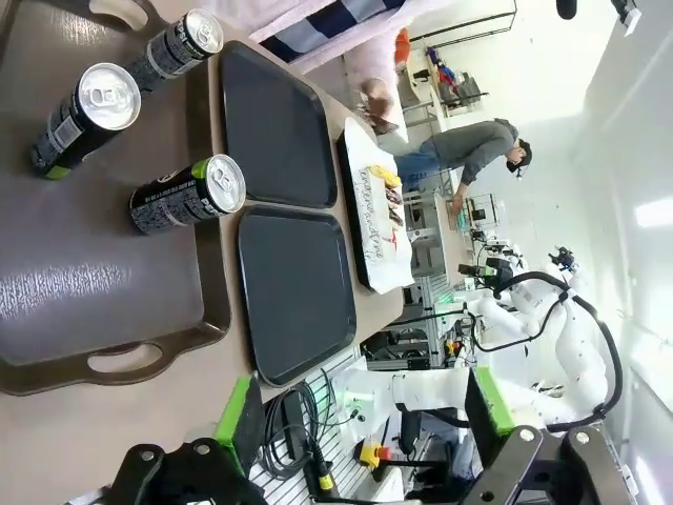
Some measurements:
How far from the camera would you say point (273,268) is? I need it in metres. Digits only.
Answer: 0.56
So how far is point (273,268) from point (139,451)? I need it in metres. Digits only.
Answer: 0.48
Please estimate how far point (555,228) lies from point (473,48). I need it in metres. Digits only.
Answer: 2.08
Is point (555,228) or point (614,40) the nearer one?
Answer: point (614,40)
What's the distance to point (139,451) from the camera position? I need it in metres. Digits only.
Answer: 0.09
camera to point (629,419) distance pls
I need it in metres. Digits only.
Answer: 2.59
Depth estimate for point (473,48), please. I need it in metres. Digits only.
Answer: 3.36
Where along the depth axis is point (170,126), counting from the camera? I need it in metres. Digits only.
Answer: 0.40
